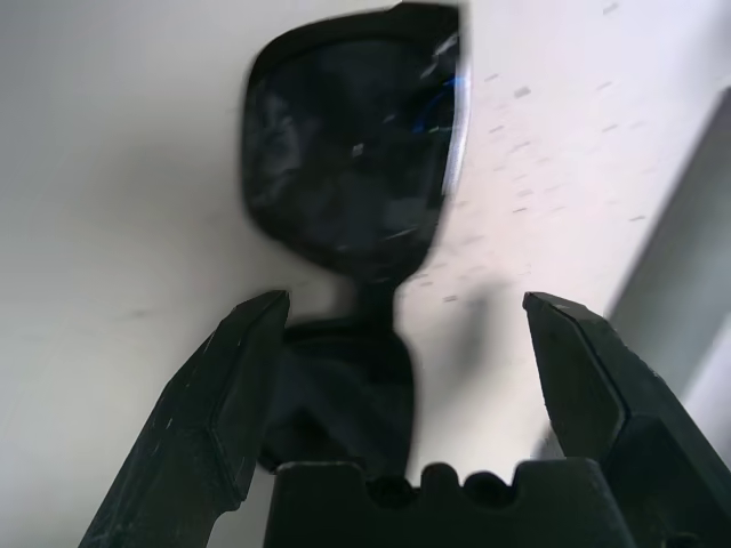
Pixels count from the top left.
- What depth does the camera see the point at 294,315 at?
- Close to 12.9 cm.
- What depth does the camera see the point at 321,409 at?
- Close to 13.2 cm.
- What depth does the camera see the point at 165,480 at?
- Close to 6.9 cm.
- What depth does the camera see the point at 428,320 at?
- Close to 14.2 cm.
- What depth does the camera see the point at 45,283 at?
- Close to 10.8 cm.
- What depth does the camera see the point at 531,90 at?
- Close to 12.6 cm.
